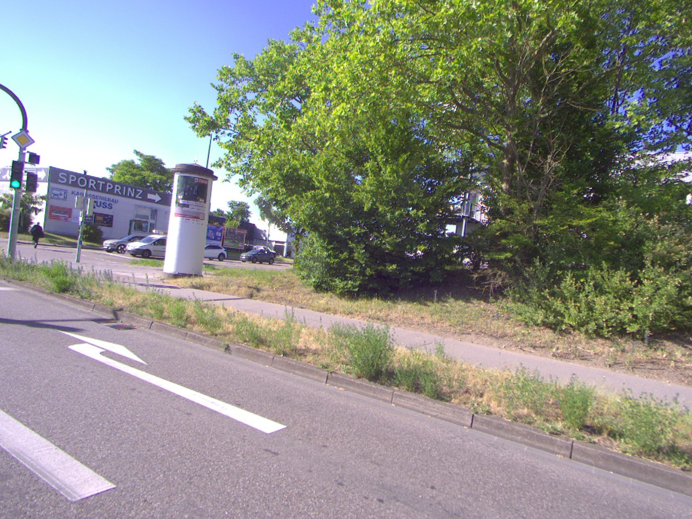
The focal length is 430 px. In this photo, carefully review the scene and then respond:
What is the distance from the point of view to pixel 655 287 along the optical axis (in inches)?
335

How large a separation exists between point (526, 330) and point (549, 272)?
1458mm

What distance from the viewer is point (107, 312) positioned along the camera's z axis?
8756 millimetres

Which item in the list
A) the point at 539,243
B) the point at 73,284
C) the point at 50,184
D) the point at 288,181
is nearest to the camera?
the point at 73,284

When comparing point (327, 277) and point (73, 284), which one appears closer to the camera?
point (73, 284)

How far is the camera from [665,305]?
26.9ft

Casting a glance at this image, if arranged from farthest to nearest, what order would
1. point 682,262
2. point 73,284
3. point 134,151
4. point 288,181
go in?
point 134,151 → point 288,181 → point 73,284 → point 682,262

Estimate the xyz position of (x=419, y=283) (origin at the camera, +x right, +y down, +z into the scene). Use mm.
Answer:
(2157, 657, 12305)

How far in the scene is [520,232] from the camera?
10.4 meters

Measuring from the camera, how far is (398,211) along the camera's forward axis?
11.0 m

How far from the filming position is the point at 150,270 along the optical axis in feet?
70.2

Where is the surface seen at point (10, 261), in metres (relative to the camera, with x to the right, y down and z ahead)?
(-10.05, 0.08, 13.25)

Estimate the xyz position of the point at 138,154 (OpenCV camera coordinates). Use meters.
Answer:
(-34.28, -16.73, 72.57)

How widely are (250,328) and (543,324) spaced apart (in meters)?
6.51

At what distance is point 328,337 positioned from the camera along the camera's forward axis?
299 inches

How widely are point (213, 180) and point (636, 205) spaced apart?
14.0 meters

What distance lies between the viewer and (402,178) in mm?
10961

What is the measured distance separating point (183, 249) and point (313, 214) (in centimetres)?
636

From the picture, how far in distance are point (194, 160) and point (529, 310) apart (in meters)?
13.0

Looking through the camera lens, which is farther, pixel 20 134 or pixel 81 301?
pixel 20 134

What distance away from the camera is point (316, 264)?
1364cm

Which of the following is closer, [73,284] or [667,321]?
[667,321]

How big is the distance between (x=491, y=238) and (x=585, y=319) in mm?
3112
